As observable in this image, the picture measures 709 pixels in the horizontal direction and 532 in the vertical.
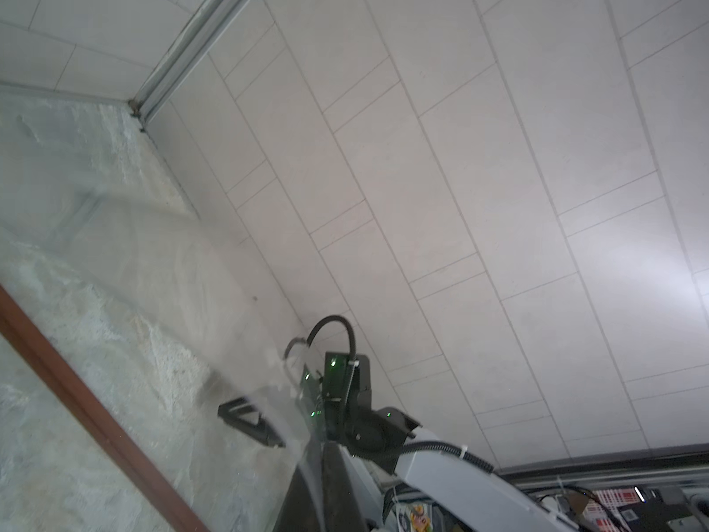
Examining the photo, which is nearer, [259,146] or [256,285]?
[259,146]

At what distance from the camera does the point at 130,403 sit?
334 mm

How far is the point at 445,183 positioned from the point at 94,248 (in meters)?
0.54

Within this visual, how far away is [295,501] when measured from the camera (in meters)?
0.06

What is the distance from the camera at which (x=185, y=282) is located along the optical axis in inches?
18.91

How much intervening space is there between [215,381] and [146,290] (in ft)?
0.57

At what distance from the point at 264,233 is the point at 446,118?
0.39 m

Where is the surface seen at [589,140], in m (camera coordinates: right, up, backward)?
(0.328, 0.165, -0.480)

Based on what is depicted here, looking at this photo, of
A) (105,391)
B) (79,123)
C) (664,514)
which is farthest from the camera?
(664,514)

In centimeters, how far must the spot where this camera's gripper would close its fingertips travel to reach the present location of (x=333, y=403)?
35.6

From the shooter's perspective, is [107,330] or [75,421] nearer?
[75,421]

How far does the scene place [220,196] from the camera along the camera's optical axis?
61.6 cm

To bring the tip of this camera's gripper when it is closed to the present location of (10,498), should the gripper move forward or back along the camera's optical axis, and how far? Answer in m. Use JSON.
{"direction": "forward", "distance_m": 0.128}

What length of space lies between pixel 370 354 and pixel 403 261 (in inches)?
8.45

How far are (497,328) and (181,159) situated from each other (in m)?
0.71

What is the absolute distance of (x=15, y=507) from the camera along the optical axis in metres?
0.22

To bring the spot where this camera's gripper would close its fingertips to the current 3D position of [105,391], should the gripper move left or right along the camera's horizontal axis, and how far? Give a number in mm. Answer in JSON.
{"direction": "left", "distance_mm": 288}

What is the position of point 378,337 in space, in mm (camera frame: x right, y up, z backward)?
(47, -147, -648)

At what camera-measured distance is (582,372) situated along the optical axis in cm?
58.4

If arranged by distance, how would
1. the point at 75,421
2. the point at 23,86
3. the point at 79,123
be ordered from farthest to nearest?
the point at 79,123
the point at 23,86
the point at 75,421

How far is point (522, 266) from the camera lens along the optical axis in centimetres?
54.9

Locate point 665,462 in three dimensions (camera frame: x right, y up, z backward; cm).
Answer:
(55.4, -33.2, -59.8)

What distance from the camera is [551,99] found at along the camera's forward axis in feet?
1.55

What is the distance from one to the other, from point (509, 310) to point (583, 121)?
0.946ft

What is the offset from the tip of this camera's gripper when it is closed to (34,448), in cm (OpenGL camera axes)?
(-30.3, -11.3, -15.4)

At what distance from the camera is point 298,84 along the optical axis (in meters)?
0.52

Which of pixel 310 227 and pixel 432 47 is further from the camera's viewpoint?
pixel 310 227
